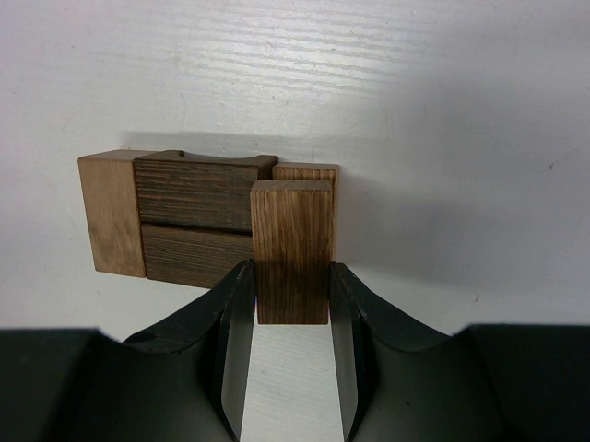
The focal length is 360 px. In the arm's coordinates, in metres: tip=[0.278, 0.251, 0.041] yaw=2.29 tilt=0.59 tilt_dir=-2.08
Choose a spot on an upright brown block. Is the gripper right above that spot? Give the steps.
Upright brown block: at (293, 240)
Where the gripper would land: (291, 270)
Error right in the image ≈ 0.002 m
Error up in the image ≈ 0.014 m
Image right, in the arm's axes = (cos(yaw), sin(yaw)) = (cos(2.29), sin(2.29)) = (-0.659, 0.752)
Image up, in the arm's axes = (-sin(yaw), cos(yaw)) = (-0.752, -0.659)
Move = error right · image right + error up · image up = 0.002 · (-0.659, 0.752) + 0.014 · (-0.752, -0.659) = (-0.012, -0.008) m
Goal = tip + move = (0.278, 0.251) + (-0.012, -0.008) = (0.266, 0.243) m
Distance to move = √((-0.012)² + (-0.008)²) = 0.014 m
Lined up (within 0.02 m)? 0.014 < 0.02, so yes
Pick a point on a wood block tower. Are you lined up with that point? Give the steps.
Wood block tower: at (189, 221)
Where the gripper would land: (291, 270)
Error right in the image ≈ -0.050 m
Error up in the image ≈ 0.014 m
Image right, in the arm's axes = (cos(yaw), sin(yaw)) = (cos(2.29), sin(2.29)) = (-0.659, 0.752)
Image up, in the arm's axes = (-sin(yaw), cos(yaw)) = (-0.752, -0.659)
Move = error right · image right + error up · image up = -0.050 · (-0.659, 0.752) + 0.014 · (-0.752, -0.659) = (0.022, -0.047) m
Goal = tip + move = (0.278, 0.251) + (0.022, -0.047) = (0.300, 0.204) m
Distance to move = √(0.022² + (-0.047)²) = 0.052 m
Lined up (within 0.02 m)? 0.052 ≥ 0.02, so no
